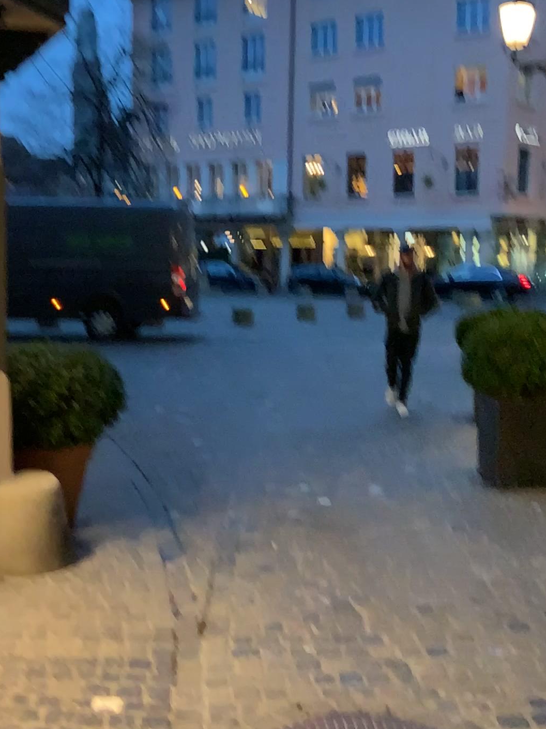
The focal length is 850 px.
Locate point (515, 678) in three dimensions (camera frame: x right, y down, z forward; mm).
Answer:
(820, 1059, 2988)

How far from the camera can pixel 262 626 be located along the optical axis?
3411 millimetres

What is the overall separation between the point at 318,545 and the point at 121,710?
1.85 metres

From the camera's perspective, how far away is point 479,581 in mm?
3907

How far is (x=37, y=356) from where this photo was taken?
463 cm

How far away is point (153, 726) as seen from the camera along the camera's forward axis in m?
2.64

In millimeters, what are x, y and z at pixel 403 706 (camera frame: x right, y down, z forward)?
(411, 1081, 2798)

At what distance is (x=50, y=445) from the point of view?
4.43 m

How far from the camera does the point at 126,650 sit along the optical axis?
3.16 m

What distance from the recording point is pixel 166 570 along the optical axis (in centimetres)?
405

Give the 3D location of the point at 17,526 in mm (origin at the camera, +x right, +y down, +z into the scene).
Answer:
(-1167, 733, 3916)

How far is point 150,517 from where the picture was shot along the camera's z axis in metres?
4.79

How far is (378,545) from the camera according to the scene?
14.5 ft
